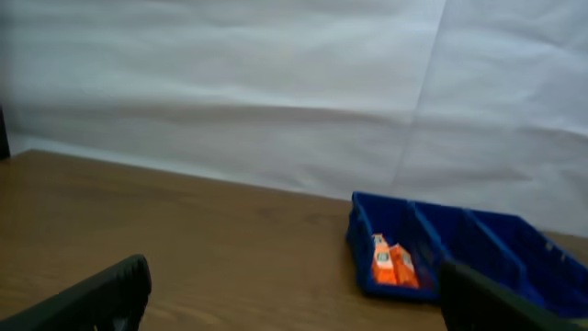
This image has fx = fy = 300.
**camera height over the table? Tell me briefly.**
The camera is at 29 centimetres.

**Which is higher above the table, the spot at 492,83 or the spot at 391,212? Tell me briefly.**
It's the spot at 492,83.

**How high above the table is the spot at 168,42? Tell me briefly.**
Its height is 26 centimetres.

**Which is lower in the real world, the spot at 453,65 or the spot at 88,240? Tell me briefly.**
The spot at 88,240 is lower.

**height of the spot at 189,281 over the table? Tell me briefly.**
Its height is 0 centimetres.

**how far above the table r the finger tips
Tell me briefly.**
The drop is 22 centimetres.

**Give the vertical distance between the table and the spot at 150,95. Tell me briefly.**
It's 16 centimetres up.

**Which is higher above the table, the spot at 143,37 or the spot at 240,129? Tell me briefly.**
It's the spot at 143,37.

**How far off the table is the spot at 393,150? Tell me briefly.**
It's 13 centimetres up.

